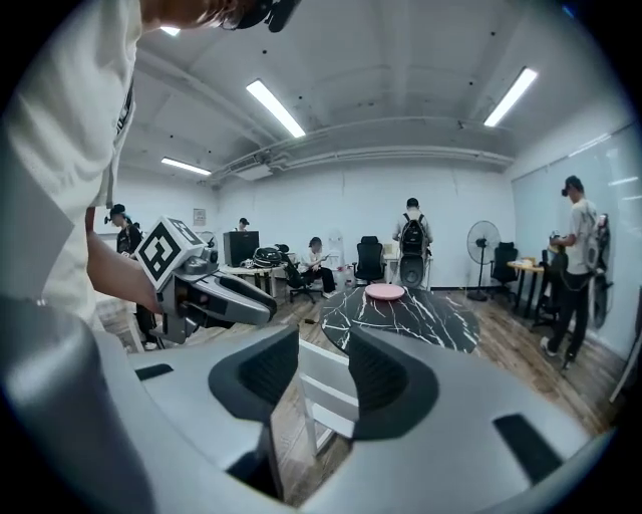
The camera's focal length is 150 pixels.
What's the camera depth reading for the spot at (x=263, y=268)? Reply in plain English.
Looks like 5.8 feet.
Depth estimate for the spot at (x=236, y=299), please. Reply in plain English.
Its depth is about 0.6 feet.
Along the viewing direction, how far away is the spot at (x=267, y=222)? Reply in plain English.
That's 12.6 feet.
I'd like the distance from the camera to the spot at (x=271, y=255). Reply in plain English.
It's 6.2 feet away.
